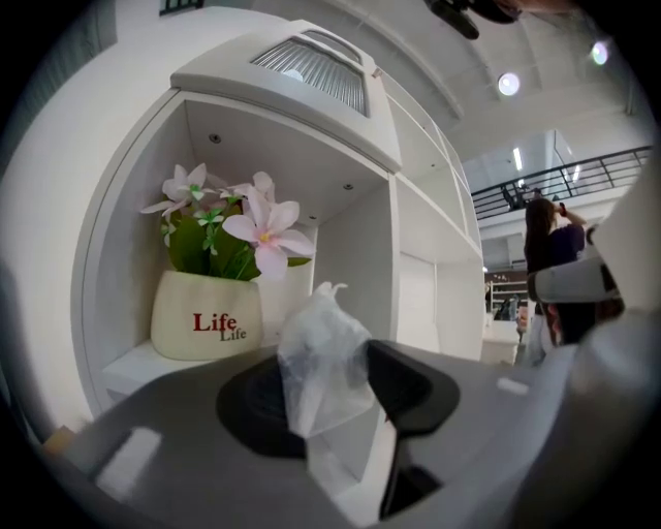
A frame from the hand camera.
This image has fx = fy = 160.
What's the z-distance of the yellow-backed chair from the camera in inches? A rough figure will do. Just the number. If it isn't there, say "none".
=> none
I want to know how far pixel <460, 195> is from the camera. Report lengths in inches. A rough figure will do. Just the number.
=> 17
